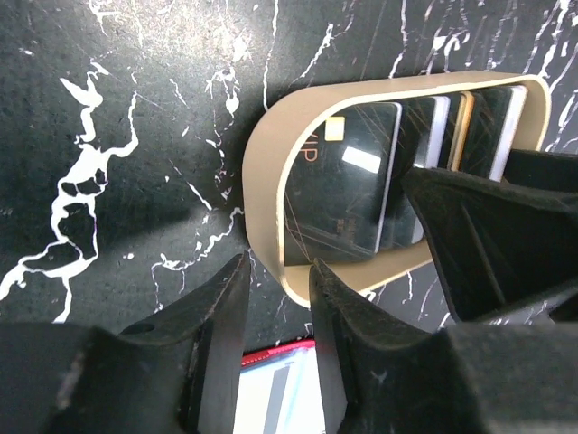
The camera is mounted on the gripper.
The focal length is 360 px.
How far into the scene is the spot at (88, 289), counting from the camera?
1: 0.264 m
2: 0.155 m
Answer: 2
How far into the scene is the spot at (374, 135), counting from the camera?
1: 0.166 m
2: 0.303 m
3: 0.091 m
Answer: 1
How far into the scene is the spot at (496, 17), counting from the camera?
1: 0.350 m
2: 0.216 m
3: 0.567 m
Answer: 2
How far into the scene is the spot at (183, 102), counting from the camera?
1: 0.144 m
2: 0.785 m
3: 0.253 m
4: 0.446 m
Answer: 1
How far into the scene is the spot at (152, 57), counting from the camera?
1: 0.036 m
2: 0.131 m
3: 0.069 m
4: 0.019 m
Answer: 2
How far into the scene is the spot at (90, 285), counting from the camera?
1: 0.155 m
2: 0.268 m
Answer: 1
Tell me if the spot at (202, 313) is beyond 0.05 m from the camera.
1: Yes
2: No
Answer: 1
